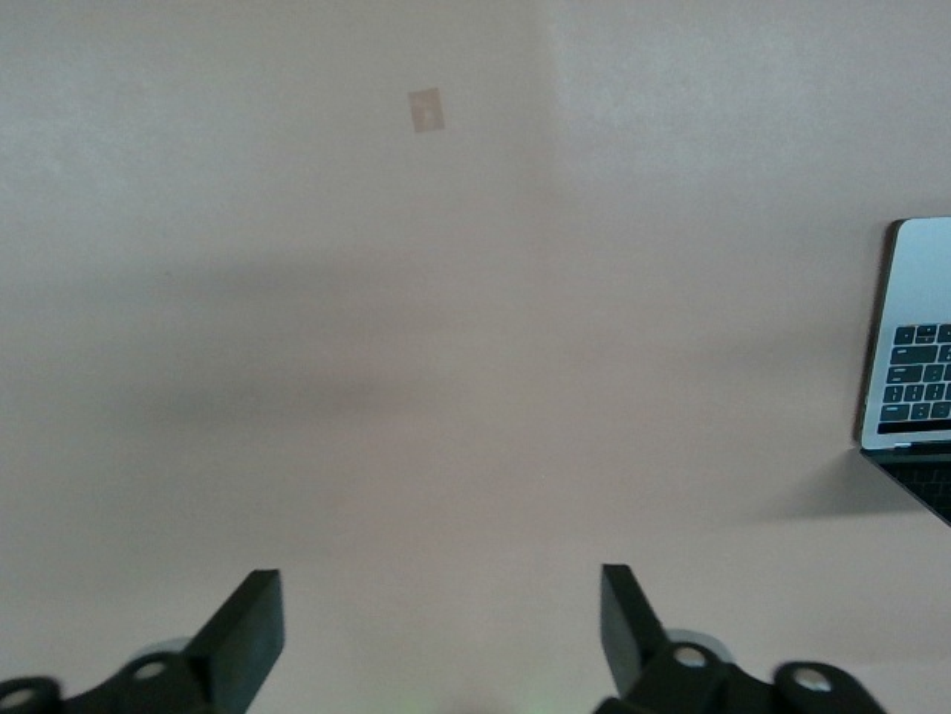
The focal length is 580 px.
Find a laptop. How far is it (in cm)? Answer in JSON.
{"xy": [907, 394], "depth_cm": 51.7}
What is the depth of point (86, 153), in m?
0.45
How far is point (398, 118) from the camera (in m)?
0.44
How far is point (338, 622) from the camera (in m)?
0.59
